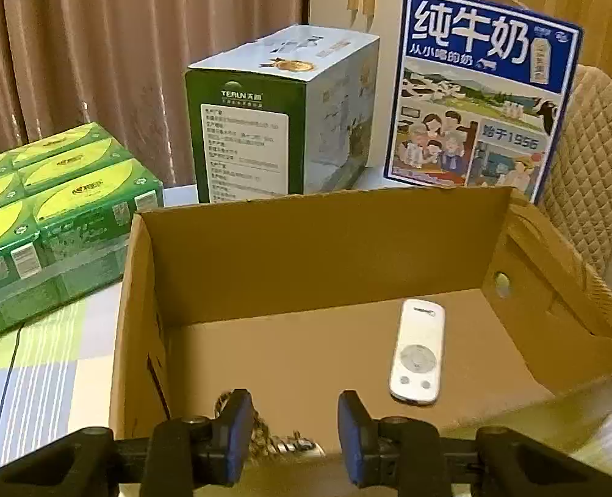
> Need depth of the surface at (85, 72) from the camera.
1.152 meters.
> Please report the distance between the lens and the surface at (594, 87).
0.640 meters.
> The surface at (345, 264) to the surface at (133, 82), how far?
1.136 meters.
> Range to the surface at (133, 82)?
1.246 meters.
> I need to know which of the surface at (549, 106) and the surface at (3, 126) is farther from the camera.
The surface at (3, 126).
> Based on this photo, what's the distance between the surface at (85, 72) and the surface at (3, 126)?
0.331 meters.
> So how far is the surface at (152, 17) from the surface at (549, 106)?
1.082 meters.
> Which of the two, the surface at (152, 17) or the surface at (345, 264), is further from the camera?
The surface at (152, 17).
